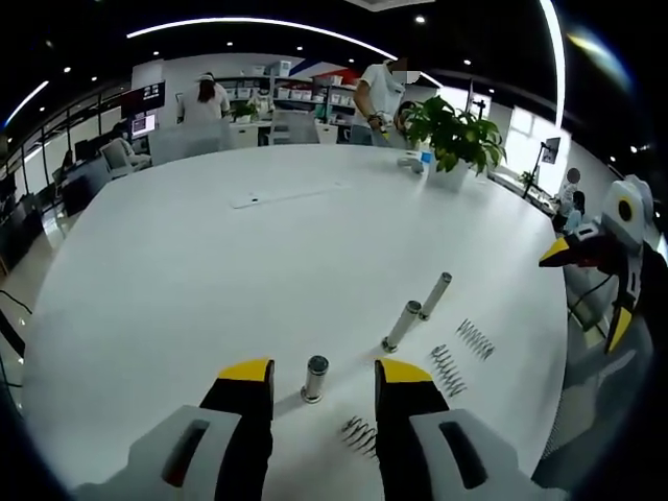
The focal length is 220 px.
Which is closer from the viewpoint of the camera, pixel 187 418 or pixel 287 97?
pixel 187 418

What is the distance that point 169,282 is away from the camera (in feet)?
0.69

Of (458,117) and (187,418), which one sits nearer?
(187,418)

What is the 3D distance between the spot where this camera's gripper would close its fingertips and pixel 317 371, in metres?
0.01

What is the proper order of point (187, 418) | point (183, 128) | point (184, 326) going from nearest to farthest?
point (187, 418)
point (184, 326)
point (183, 128)

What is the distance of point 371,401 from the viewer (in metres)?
0.15

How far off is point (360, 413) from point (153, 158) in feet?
3.65

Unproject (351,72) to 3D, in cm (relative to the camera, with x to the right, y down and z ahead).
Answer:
(56.5, -478.6, 410.9)

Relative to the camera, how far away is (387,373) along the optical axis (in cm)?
9.4

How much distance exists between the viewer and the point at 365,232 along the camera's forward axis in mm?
349

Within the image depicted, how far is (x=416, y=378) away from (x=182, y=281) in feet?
0.83

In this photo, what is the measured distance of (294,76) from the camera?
3890 millimetres

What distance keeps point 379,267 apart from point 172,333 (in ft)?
0.82

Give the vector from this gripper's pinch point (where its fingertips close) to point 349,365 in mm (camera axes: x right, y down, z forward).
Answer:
(13, 31, 56)

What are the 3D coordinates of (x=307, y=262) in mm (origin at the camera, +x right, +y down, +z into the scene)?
(-27, 3, 273)

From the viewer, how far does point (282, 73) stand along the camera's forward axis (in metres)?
3.66

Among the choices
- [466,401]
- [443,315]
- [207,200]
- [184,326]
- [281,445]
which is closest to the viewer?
[281,445]

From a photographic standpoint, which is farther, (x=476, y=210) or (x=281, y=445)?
(x=476, y=210)

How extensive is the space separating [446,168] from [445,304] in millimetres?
578

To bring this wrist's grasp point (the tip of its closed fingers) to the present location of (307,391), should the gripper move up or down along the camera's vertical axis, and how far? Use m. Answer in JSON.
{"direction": "down", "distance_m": 0.035}

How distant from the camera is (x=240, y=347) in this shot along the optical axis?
0.17 meters

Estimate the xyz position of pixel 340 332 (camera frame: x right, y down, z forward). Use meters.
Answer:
(0.011, 0.067, 0.198)

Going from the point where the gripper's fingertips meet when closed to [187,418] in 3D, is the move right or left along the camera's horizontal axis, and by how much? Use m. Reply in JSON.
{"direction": "left", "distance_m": 0.051}

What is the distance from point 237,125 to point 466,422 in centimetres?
298.7

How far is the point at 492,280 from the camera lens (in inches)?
11.47

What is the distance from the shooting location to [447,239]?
1.230 ft

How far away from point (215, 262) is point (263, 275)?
69mm
